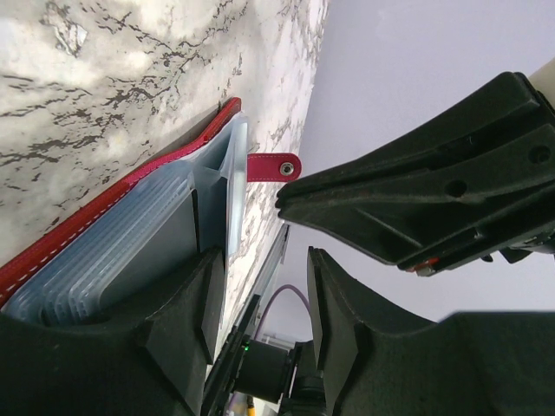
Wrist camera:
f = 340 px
Prompt: Under 60 inches from the camera, pixel (270, 308)?
Response: yes

Prompt: depth from camera for pixel (244, 80)
Response: 7.7 inches

Prompt: Which is farther out, pixel (8, 277) or pixel (310, 152)?
Response: pixel (310, 152)

Prompt: Tell me how far into the scene pixel (115, 246) sits, measured from the camera.
Response: 3.4 inches

Prompt: If I'm looking through this camera, how far away is pixel (362, 354)?
Response: 2.4 inches

Prompt: please estimate depth for pixel (285, 205)
Response: 6.6 inches

Prompt: What is the distance between pixel (285, 205) and pixel (362, 354), measured point to point?
Response: 4.3 inches

